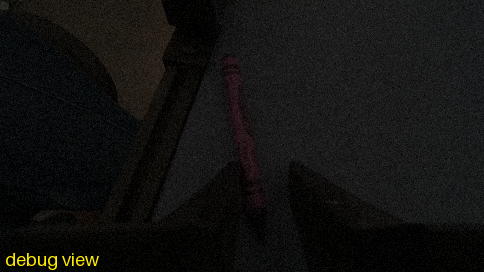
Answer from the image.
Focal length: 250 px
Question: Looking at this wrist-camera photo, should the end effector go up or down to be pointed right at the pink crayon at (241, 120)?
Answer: I'd say up.

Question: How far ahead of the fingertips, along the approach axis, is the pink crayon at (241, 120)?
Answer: About 1.4 cm, forward only.

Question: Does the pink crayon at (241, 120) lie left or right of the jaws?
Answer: That's left.

